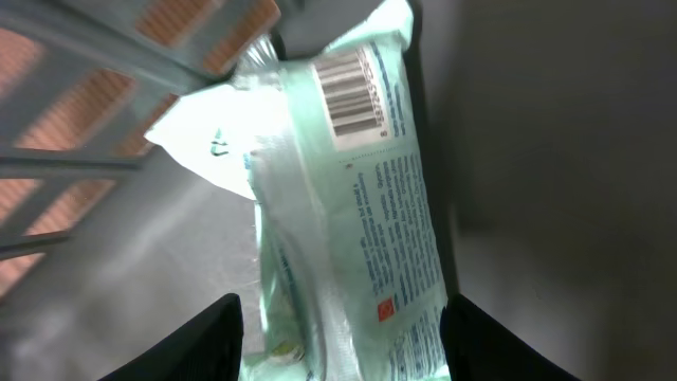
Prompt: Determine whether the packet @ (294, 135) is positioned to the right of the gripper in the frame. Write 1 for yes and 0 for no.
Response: 0

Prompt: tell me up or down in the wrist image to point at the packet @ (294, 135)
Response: Up in the wrist-cam view.

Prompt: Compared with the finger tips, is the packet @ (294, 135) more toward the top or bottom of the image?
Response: The packet @ (294, 135) is closer to the top edge than the finger tips.

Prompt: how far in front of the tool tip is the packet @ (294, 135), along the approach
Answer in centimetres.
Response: About 1.3 cm.

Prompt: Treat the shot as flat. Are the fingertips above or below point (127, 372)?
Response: In the shot, the fingertips are above point (127, 372).

